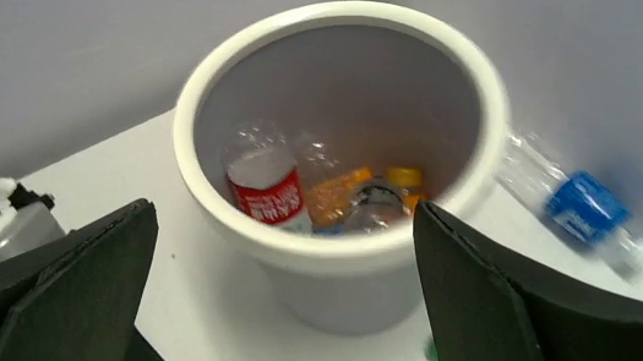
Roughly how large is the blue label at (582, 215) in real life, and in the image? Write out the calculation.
Real size ~ 6.2 cm
Edge pixels: (569, 232), (605, 188)
Apparent size = sqrt((605 - 569)**2 + (232 - 188)**2) = 57 px
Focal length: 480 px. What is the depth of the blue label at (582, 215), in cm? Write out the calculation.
Depth = focal length * real size / apparent size = 480 * 6.2 / 57 = 52.2 cm
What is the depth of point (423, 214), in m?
0.14
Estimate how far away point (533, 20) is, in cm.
55.4
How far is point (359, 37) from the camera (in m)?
0.45
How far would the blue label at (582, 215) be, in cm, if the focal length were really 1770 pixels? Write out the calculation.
Depth = focal length * real size / apparent size = 1770 * 6.2 / 57 = 192.5 cm
